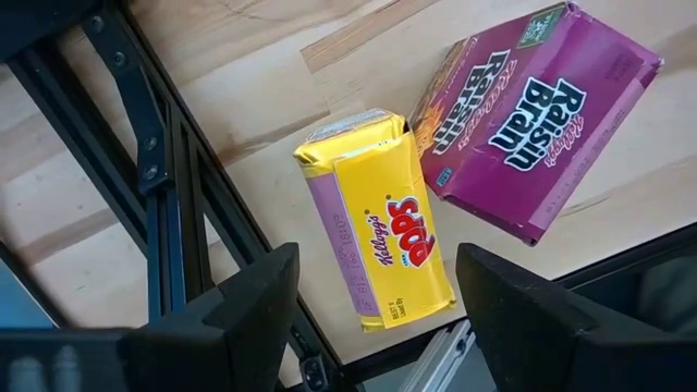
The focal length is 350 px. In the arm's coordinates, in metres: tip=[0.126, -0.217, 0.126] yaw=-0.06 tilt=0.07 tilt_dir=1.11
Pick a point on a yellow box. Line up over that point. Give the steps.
Yellow box: at (375, 235)
Spot straight below the gripper: (377, 235)
Error right in the picture ~ 0.000 m
Error up in the picture ~ -0.001 m
Picture right, in the arm's axes = (cos(yaw), sin(yaw)) = (cos(-0.06), sin(-0.06)) = (0.998, -0.060)
Picture up, in the arm's axes = (-sin(yaw), cos(yaw)) = (0.060, 0.998)
Move = error right * picture right + error up * picture up = 0.000 * (0.998, -0.060) + (-0.001) * (0.060, 0.998) = (0.000, -0.001) m
New position = tip + move = (0.126, -0.217) + (0.000, -0.001) = (0.126, -0.218) m
Distance to move = sqrt(0.000**2 + (-0.001)**2) = 0.001 m
Lined up to begin with (within 0.02 m)? 0.001 < 0.02, so yes
